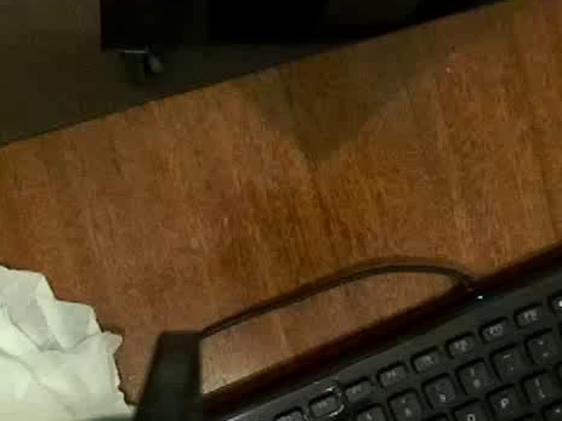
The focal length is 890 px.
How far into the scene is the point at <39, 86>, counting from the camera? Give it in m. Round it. 1.19
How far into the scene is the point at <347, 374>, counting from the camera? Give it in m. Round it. 0.45
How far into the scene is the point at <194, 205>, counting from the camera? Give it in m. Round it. 0.46
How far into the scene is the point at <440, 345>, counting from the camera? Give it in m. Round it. 0.45
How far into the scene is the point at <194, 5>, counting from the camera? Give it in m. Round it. 1.10
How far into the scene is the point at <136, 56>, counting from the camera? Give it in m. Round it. 1.14
